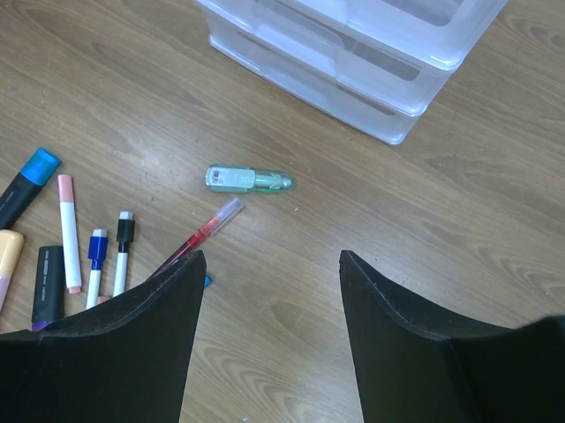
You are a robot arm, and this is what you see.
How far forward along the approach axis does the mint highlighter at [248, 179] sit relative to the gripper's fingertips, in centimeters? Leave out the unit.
16.4
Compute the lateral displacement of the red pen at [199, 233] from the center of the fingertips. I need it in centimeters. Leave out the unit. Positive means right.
-7.7
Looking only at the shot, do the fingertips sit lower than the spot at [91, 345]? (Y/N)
N
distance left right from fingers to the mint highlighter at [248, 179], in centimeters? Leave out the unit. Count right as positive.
-2.8
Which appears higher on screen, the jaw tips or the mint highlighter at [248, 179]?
the mint highlighter at [248, 179]
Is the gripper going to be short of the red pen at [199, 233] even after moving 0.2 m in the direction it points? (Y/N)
N
